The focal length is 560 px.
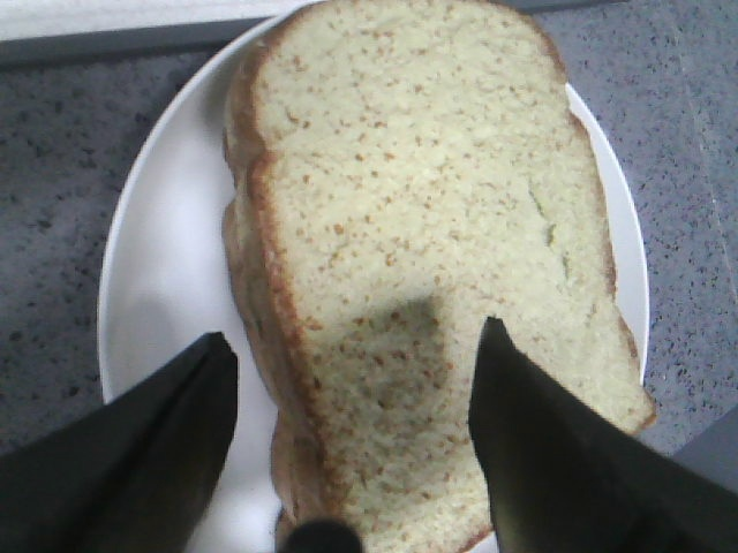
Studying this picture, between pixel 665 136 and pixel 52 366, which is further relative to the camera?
pixel 665 136

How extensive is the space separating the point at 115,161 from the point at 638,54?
219mm

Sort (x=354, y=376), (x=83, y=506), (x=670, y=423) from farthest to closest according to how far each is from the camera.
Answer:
(x=670, y=423), (x=354, y=376), (x=83, y=506)

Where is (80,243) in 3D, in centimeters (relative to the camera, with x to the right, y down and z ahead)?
(-7.3, -0.2, 14.3)

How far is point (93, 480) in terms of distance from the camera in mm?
66

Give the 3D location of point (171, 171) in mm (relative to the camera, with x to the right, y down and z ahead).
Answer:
(-51, -20, 145)

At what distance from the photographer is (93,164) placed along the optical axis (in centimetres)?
14.6

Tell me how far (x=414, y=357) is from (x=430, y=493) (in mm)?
34

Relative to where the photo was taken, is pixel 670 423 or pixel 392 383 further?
pixel 670 423

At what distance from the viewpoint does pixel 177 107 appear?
0.446ft

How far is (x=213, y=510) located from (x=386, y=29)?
130mm

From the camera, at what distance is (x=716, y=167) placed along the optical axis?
0.894 feet

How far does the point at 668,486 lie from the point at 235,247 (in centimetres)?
10.7

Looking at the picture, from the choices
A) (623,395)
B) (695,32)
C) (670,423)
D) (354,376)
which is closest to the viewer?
(354,376)

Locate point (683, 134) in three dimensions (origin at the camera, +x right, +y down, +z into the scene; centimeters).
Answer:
(14.4, -5.4, 26.2)

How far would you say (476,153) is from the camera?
5.96 inches

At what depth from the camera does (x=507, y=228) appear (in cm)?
15.5

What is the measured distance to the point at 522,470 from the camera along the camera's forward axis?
0.096 m

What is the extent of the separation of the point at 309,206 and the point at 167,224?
0.140 feet

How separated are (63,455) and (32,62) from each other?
0.108 m

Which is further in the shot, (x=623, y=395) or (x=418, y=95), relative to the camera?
(x=623, y=395)

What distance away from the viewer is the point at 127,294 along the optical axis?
0.443 feet

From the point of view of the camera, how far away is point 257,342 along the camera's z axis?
0.145 metres
